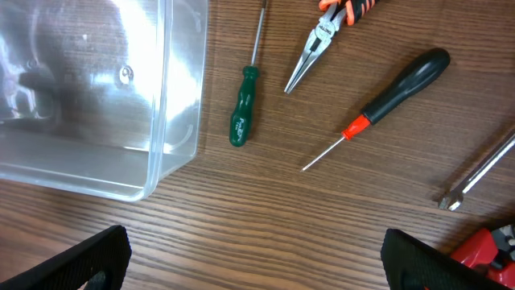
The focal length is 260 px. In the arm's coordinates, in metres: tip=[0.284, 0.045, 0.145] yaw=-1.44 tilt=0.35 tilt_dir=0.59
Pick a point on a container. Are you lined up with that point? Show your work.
Container: at (102, 57)
Spot straight below the gripper: (282, 161)
Gap right in the image ~ -0.190 m
Gap up in the image ~ 0.104 m
Image right, in the arm's axes = (cos(yaw), sin(yaw)) = (cos(-1.44), sin(-1.44)) = (0.130, -0.991)
Image up, in the arm's axes = (-sin(yaw), cos(yaw)) = (0.991, 0.130)
Move = gap right * image right + gap up * image up = -0.190 * (0.130, -0.991) + 0.104 * (0.991, 0.130) = (0.078, 0.202) m
Goal = tip + move = (0.284, 0.045) + (0.078, 0.202) = (0.362, 0.247) m
Distance to move = sqrt(0.078**2 + 0.202**2) = 0.217 m
Lined up (within 0.02 m)? 0.217 >= 0.02, so no
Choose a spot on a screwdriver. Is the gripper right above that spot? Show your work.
Screwdriver: at (424, 69)
Spot straight below the gripper: (282, 161)
Gap right in the image ~ 0.110 m
Gap up in the image ~ 0.079 m
Image right, in the arm's axes = (cos(yaw), sin(yaw)) = (cos(-1.44), sin(-1.44)) = (0.130, -0.991)
Image up, in the arm's axes = (-sin(yaw), cos(yaw)) = (0.991, 0.130)
Move = gap right * image right + gap up * image up = 0.110 * (0.130, -0.991) + 0.079 * (0.991, 0.130) = (0.093, -0.099) m
Goal = tip + move = (0.284, 0.045) + (0.093, -0.099) = (0.377, -0.054) m
Distance to move = sqrt(0.093**2 + (-0.099)**2) = 0.136 m
Lined up (within 0.02 m)? 0.136 >= 0.02, so no
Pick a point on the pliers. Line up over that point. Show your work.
Pliers: at (348, 11)
Spot straight below the gripper: (282, 161)
Gap right in the image ~ 0.053 m
Gap up in the image ~ 0.127 m
Image right, in the arm's axes = (cos(yaw), sin(yaw)) = (cos(-1.44), sin(-1.44)) = (0.130, -0.991)
Image up, in the arm's axes = (-sin(yaw), cos(yaw)) = (0.991, 0.130)
Move = gap right * image right + gap up * image up = 0.053 * (0.130, -0.991) + 0.127 * (0.991, 0.130) = (0.133, -0.036) m
Goal = tip + move = (0.284, 0.045) + (0.133, -0.036) = (0.417, 0.009) m
Distance to move = sqrt(0.133**2 + (-0.036)**2) = 0.138 m
Lined up already (within 0.02 m)? 0.138 >= 0.02, so no
